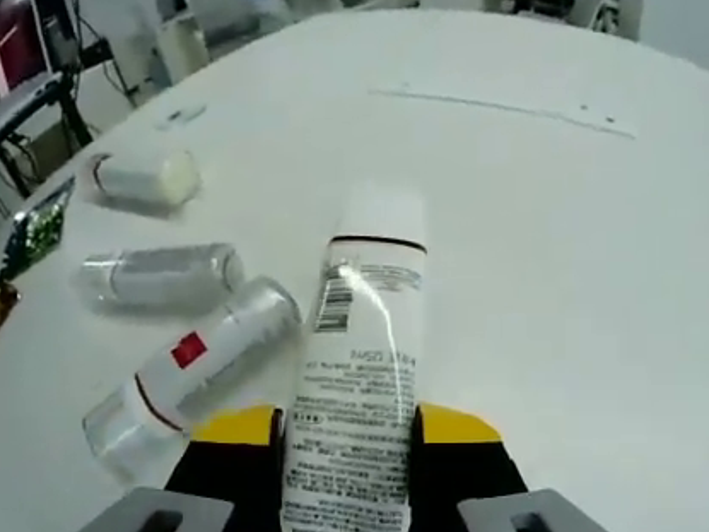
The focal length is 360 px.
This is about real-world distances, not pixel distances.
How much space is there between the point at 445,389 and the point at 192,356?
110mm

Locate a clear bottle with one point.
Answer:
(158, 271)

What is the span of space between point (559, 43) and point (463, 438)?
27.19 inches

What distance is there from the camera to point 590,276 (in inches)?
6.83

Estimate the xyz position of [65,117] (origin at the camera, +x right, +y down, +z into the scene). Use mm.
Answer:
(-695, -346, 607)

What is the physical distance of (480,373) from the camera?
0.15 m

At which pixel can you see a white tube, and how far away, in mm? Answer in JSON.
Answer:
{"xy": [357, 327], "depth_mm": 117}

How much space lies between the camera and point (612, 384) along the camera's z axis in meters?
0.13

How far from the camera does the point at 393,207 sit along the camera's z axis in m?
0.15

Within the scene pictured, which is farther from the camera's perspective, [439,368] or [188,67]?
[188,67]

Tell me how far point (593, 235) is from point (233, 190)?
0.27 m

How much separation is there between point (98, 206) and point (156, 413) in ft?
0.92

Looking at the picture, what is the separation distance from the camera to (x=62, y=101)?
1.770 ft

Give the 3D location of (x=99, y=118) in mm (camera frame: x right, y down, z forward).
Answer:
(-1356, -763, 1454)

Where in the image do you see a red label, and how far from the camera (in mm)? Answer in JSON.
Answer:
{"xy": [188, 354], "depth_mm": 141}

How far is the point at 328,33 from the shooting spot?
25.21 inches

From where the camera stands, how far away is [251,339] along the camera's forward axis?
150mm

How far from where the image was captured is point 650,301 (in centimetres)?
15.4

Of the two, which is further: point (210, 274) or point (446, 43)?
point (446, 43)

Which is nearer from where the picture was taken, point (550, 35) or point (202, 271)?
point (202, 271)

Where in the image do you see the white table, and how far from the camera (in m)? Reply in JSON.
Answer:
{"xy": [627, 242], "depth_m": 0.184}
